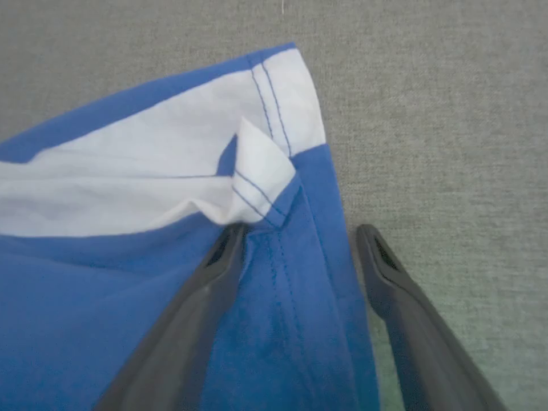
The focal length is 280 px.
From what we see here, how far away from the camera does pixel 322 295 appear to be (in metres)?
0.091

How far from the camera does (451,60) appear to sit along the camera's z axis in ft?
0.342

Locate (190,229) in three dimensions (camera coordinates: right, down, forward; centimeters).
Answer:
(-3.1, 0.9, 10.7)

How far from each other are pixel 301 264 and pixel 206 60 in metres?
0.098

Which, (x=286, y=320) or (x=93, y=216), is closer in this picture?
(x=286, y=320)

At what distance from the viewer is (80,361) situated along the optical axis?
10.4cm

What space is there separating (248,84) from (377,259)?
8.0cm

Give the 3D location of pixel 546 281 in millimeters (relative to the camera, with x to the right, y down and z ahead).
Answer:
(83, 23, 79)

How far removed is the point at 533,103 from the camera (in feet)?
0.306

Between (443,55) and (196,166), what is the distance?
106mm

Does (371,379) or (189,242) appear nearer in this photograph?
(371,379)

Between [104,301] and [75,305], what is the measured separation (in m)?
0.012

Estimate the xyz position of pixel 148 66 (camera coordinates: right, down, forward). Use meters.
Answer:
(-0.058, -0.065, 0.133)

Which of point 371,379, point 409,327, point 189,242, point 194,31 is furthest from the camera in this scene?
point 194,31

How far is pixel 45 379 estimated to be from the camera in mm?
103

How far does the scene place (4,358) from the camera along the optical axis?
107 millimetres

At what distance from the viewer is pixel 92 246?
11.3cm

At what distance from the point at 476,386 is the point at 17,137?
183mm

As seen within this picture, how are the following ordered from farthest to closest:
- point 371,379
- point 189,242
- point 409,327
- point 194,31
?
1. point 194,31
2. point 189,242
3. point 371,379
4. point 409,327

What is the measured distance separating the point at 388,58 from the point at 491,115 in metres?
0.044

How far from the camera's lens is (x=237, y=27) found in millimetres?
130

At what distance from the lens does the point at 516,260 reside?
0.082m
